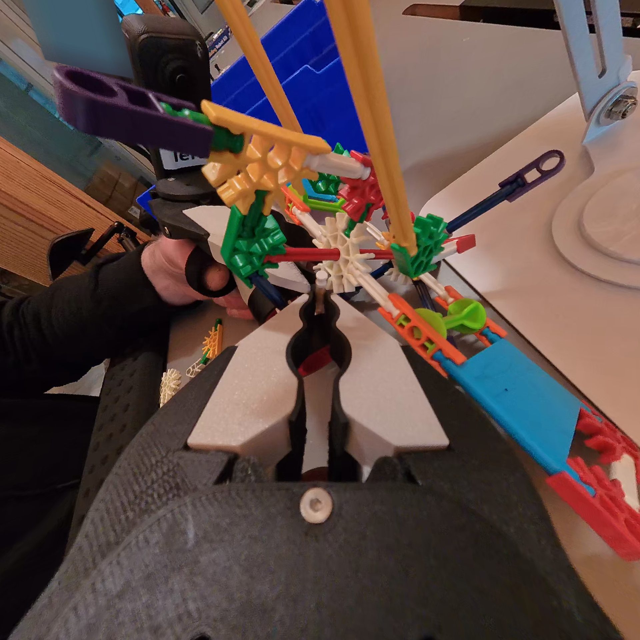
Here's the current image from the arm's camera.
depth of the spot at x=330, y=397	19.4 cm
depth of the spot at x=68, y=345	31.4 cm
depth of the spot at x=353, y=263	11.6 cm
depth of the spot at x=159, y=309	30.7 cm
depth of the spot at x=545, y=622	3.8 cm
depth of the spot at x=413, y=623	3.7 cm
